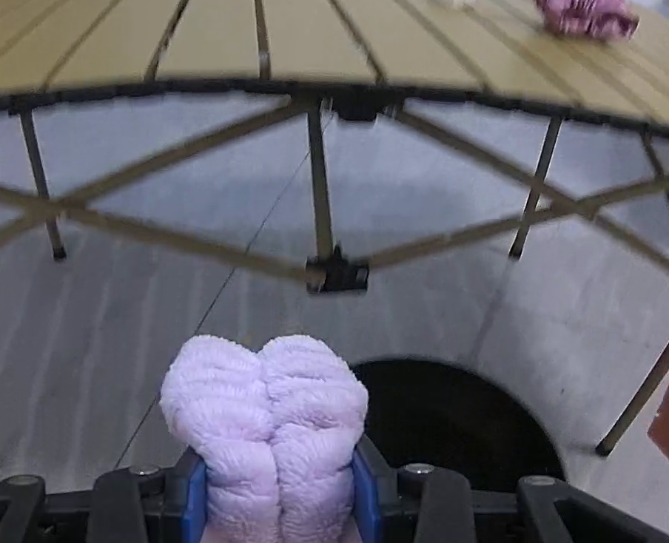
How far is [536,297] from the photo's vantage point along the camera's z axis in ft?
3.006

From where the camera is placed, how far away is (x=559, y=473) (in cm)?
35.4

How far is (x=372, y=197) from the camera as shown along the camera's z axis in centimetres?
109.7

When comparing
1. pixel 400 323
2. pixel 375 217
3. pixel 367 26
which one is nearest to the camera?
pixel 367 26

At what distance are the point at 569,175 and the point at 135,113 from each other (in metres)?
1.113

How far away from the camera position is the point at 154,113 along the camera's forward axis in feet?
4.379

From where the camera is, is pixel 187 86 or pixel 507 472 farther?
pixel 507 472

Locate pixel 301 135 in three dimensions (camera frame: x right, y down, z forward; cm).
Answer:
(-7.4, -32.3, 127.9)

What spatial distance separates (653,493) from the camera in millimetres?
635

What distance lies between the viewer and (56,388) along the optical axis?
2.228 feet

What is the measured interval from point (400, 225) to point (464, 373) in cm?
63.9

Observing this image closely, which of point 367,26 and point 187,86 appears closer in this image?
point 187,86

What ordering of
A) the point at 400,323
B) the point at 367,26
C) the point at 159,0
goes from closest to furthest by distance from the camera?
1. the point at 367,26
2. the point at 159,0
3. the point at 400,323

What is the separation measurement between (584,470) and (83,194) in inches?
26.73

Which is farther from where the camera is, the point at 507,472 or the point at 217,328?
the point at 217,328

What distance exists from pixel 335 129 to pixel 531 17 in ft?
2.896

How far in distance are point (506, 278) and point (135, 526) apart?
932 millimetres

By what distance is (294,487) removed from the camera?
12.2 cm

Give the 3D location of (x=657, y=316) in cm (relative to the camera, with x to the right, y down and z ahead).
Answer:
(61.2, 7.4, 91.6)

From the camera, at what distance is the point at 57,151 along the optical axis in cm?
116.9

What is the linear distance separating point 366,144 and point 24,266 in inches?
31.18

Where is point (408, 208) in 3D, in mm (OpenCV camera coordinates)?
(145, -123, 1077)

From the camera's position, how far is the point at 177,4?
387mm
